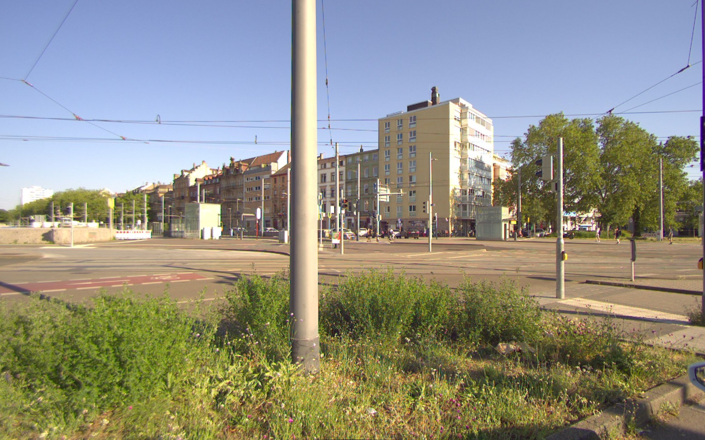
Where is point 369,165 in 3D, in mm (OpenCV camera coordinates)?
(2971, -11242, 74608)

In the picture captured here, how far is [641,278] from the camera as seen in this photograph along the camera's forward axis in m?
9.88

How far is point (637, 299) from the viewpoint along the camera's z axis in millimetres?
7566

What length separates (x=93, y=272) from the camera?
11.2 metres

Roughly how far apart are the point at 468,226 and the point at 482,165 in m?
12.2

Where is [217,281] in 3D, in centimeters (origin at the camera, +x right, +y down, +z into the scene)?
(-377, 154, 986)

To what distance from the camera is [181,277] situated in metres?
10.5

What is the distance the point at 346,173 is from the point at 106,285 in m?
71.4

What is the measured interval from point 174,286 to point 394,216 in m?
62.5

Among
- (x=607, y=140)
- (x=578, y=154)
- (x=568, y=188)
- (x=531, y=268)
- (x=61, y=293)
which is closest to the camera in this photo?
(x=61, y=293)

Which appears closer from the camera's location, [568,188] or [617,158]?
[617,158]

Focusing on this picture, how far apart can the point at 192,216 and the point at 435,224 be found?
3994cm

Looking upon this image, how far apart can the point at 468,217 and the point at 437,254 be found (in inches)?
2132

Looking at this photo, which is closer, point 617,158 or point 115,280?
point 115,280

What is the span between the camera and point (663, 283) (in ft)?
29.6

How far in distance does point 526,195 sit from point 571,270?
166ft

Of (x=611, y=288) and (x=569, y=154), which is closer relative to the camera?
(x=611, y=288)

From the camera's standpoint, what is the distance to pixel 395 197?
70.4m

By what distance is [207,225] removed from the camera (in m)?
43.2

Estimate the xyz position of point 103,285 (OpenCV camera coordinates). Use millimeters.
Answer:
(-6204, 1495, 8904)

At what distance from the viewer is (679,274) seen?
1138cm

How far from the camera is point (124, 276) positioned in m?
10.7

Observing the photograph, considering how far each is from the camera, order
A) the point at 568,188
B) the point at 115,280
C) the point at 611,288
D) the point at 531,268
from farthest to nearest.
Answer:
the point at 568,188
the point at 531,268
the point at 115,280
the point at 611,288
